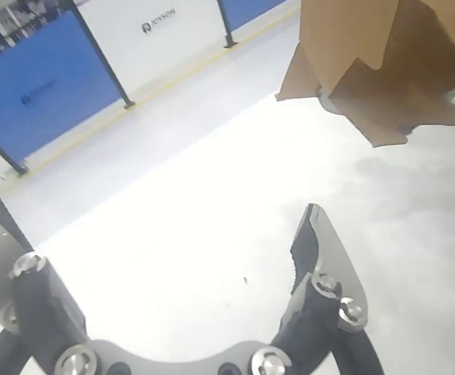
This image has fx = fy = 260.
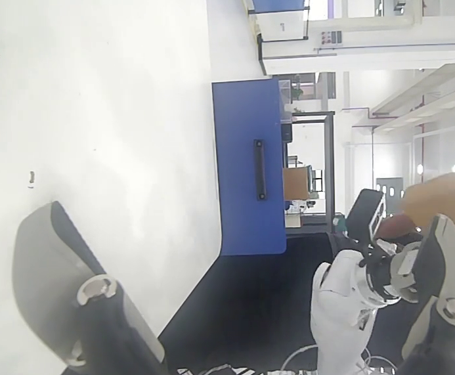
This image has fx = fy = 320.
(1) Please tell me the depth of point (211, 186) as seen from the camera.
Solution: ~0.68 m.
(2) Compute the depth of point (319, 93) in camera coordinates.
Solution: ~7.06 m.
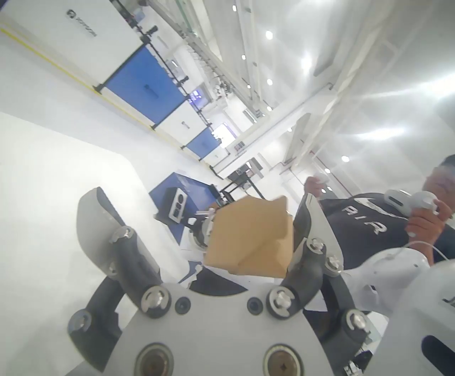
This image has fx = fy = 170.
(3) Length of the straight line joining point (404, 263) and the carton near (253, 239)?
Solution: ~0.34 m.
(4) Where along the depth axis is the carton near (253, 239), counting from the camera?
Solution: ~0.19 m.
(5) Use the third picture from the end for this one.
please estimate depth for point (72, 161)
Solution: ~2.56 m.
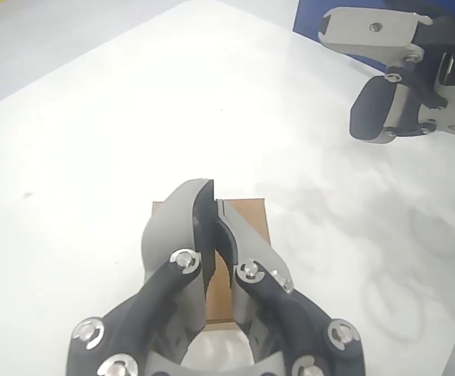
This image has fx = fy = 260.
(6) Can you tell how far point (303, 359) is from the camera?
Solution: ~0.06 m.
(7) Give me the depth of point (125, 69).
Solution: ~0.40 m.
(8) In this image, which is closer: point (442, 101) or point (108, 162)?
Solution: Point (442, 101).
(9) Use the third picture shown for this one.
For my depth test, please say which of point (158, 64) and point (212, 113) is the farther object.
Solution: Point (212, 113).
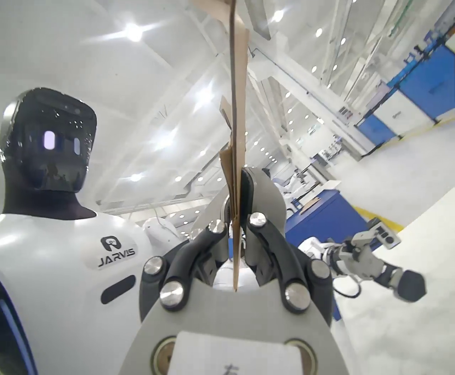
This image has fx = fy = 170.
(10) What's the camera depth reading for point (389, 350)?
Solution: ~0.29 m.
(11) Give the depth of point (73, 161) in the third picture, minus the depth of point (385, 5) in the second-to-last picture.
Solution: 0.15 m.
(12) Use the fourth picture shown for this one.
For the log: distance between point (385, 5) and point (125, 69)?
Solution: ~0.38 m.
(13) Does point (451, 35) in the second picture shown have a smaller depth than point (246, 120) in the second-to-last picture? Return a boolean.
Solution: False
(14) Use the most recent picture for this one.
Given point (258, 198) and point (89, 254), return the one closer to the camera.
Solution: Point (258, 198).
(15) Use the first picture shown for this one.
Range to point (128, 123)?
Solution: ~2.75 m.
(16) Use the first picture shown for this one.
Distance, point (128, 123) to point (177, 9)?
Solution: ~1.35 m.
